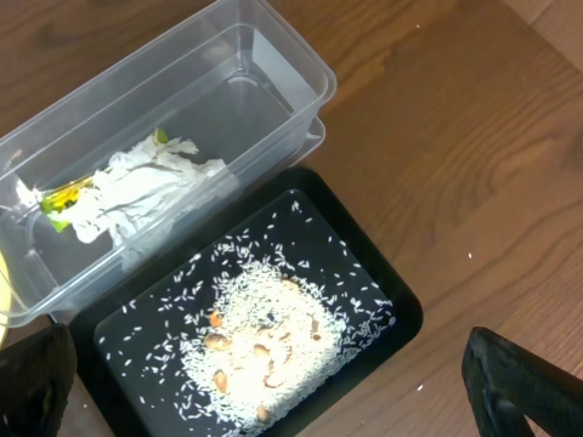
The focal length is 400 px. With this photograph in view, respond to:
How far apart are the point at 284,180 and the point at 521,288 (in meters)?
0.263

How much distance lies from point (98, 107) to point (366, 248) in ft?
0.914

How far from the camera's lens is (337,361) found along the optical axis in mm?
375

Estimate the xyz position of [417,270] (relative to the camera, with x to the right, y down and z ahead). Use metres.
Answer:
(0.126, 0.052, 0.407)

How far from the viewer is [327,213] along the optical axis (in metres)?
0.405

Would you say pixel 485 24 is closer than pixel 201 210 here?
No

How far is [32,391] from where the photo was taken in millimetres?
77

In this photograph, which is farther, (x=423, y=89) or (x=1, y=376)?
(x=423, y=89)

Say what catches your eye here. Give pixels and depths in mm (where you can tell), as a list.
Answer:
- wrapper [61, 199]: 355 mm
- black tray [389, 291]: 393 mm
- clear tub [303, 73]

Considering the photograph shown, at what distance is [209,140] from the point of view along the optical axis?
41.4 cm

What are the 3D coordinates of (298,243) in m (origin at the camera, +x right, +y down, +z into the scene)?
(0.006, 0.025, 0.399)

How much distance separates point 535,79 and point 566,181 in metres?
0.126

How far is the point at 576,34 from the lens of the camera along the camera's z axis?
474mm

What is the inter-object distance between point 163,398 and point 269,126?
29.0 centimetres

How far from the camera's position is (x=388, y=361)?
1.258ft

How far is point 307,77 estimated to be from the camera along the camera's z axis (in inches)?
14.06

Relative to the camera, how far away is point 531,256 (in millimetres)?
422
